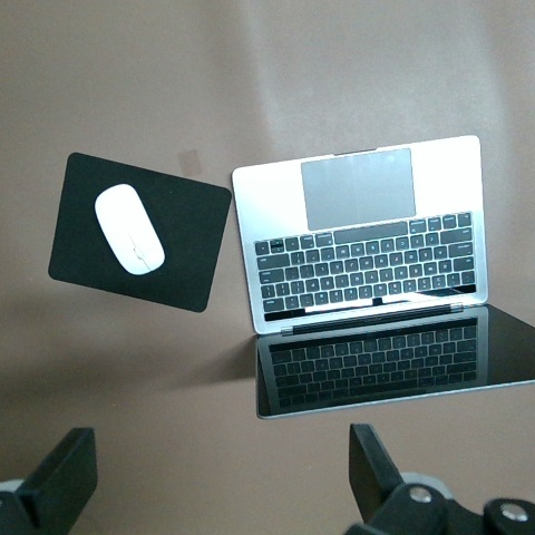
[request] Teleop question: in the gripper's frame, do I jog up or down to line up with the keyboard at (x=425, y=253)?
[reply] up
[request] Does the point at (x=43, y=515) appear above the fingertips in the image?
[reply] no
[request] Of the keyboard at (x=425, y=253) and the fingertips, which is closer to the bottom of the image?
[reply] the fingertips
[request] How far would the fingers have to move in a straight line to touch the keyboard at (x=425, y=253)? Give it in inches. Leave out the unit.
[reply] 17.5
